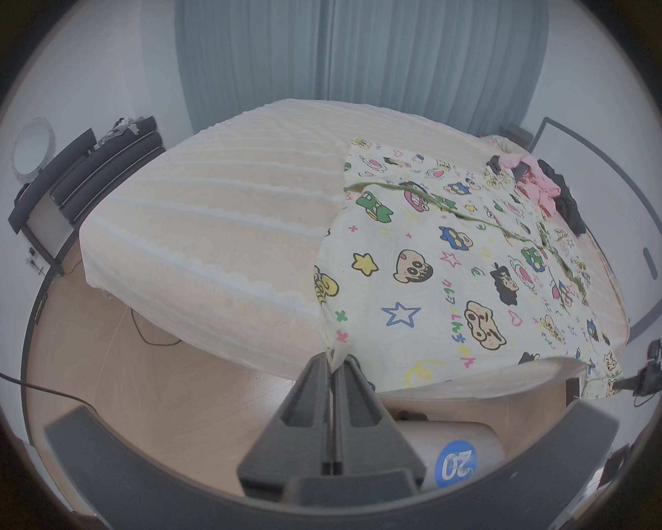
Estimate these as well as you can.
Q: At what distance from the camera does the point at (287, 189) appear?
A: 24.7 cm, roughly.
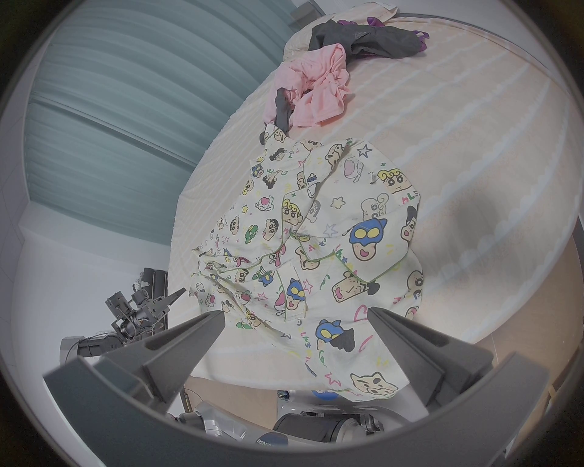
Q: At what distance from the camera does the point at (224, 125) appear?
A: 120.5 cm, roughly.
